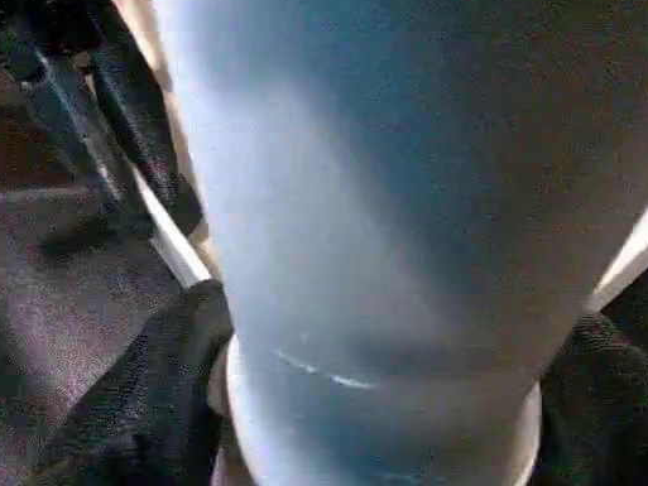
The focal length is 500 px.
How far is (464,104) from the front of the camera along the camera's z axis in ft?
0.127

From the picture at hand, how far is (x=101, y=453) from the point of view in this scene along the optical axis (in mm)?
61

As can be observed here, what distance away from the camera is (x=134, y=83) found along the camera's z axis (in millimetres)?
244

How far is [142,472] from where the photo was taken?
6.1 cm

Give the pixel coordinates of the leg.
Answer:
[380,177]

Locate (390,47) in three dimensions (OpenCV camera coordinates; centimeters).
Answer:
(0.5, -1.5, 3.7)

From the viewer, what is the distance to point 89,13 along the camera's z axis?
23.4 centimetres

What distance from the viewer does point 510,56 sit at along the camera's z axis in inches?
1.44

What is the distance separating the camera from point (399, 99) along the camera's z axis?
39 mm

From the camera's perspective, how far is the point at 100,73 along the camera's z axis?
0.782 ft

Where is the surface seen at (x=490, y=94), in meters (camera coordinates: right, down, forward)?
(0.013, -0.011, 0.038)
